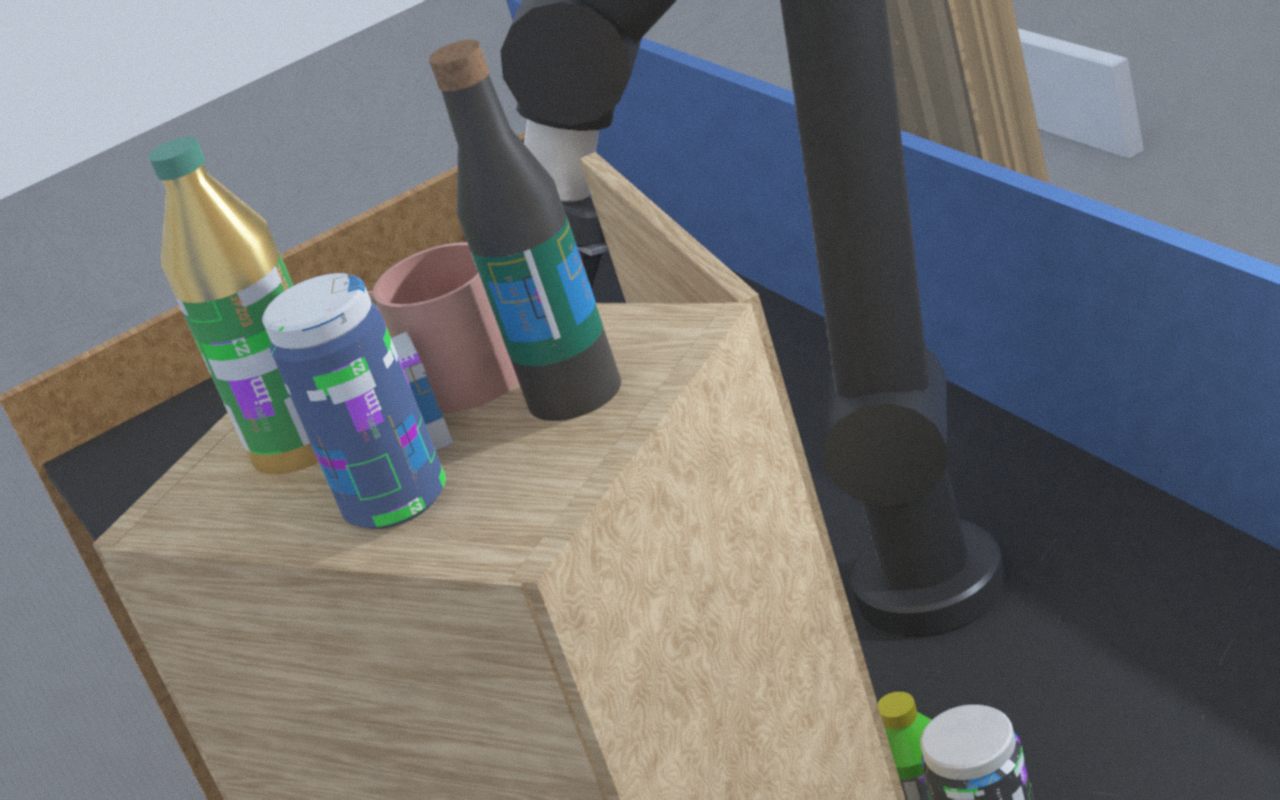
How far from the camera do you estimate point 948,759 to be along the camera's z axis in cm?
153.7

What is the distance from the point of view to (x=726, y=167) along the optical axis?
2501 mm

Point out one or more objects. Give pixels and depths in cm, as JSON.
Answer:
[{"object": "mug", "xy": [447, 325], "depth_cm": 125.3}]

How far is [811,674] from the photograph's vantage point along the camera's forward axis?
1.382m

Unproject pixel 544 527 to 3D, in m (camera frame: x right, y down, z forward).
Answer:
(-0.053, 0.071, 1.143)

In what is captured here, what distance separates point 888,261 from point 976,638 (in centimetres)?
37.9

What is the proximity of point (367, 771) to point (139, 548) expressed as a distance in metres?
0.196

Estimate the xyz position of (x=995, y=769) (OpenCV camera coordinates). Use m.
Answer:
(0.265, 0.276, 1.531)

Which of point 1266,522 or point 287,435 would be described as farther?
point 1266,522

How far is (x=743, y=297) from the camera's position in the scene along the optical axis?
1305 mm

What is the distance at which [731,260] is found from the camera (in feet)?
8.612

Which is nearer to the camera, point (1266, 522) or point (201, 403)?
point (1266, 522)

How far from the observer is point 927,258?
2175mm

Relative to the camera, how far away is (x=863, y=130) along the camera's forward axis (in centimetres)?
167.2

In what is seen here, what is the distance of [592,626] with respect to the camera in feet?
3.763

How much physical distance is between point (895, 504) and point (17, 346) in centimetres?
338.7

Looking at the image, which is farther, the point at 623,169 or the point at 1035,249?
the point at 623,169

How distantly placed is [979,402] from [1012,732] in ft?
2.358
